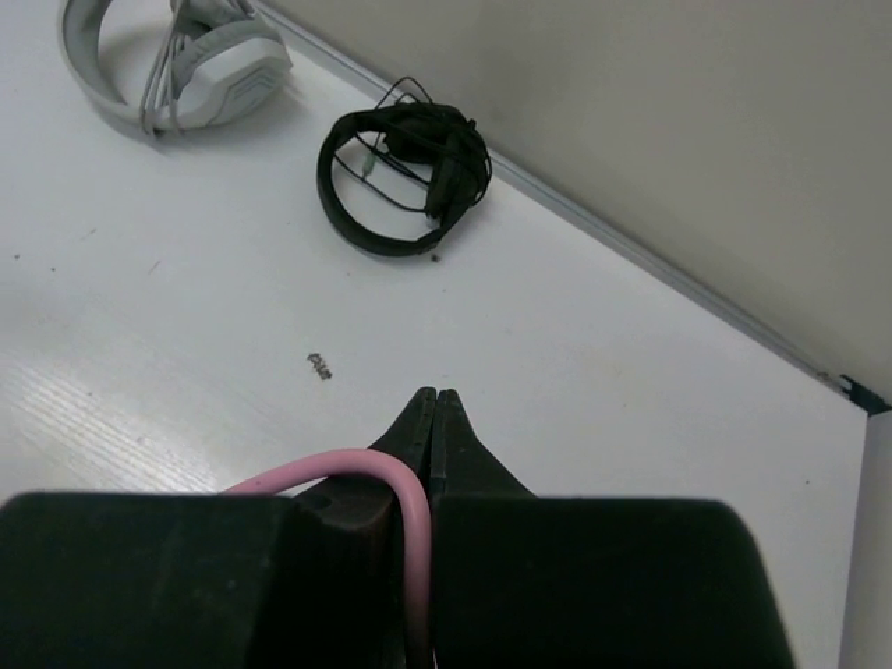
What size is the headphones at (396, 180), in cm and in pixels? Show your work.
Physical span ≈ 17.2 cm
Edge pixels: (321, 199), (488, 158)
Span in pixels = √((488 − 321)² + (199 − 158)²) = 172 px
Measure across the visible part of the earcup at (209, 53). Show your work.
Physical span ≈ 9.8 cm
Edge pixels: (172, 72), (268, 25)
Span in pixels = √((268 − 172)² + (72 − 25)²) = 107 px
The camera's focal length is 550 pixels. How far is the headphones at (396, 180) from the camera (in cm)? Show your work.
Distance from the camera = focal length × physical span / span in pixels = 550 × 17.2 / 172 = 55.0 cm
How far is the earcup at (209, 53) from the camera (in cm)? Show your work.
Distance from the camera = focal length × physical span / span in pixels = 550 × 9.8 / 107 = 50.4 cm
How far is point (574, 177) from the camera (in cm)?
64.7
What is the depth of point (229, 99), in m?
0.520
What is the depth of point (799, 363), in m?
0.652
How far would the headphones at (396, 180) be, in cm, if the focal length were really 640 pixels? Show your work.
Distance from the camera = focal length × physical span / span in pixels = 640 × 17.2 / 172 = 64.0 cm
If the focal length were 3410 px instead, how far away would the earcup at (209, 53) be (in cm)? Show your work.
Distance from the camera = focal length × physical span / span in pixels = 3410 × 9.8 / 107 = 312.3 cm
